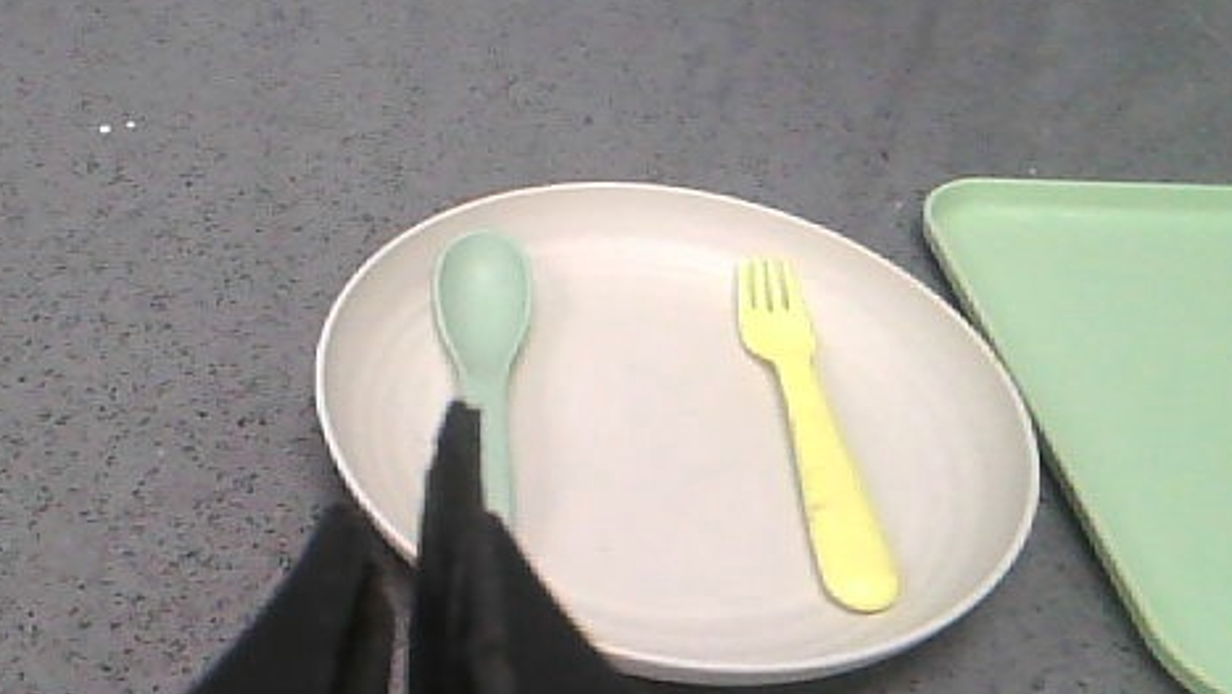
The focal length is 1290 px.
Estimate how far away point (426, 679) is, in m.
0.11
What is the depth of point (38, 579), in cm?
37.8
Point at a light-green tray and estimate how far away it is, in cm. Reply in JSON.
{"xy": [1119, 296], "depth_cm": 50.8}
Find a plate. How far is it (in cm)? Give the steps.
Position in the image: (655, 515)
Edge pixels: (363, 264), (992, 586)
Apparent span = √((992 - 363)² + (586 - 264)²) = 707 px
Real span ≈ 22.3 cm
Distance from the camera = focal length · real span / apparent span = 1290 · 22.3 / 707 = 40.7 cm
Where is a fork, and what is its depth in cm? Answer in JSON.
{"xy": [850, 547], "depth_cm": 38.6}
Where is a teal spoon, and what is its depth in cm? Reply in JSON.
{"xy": [481, 286], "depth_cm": 46.7}
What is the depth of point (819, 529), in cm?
39.3
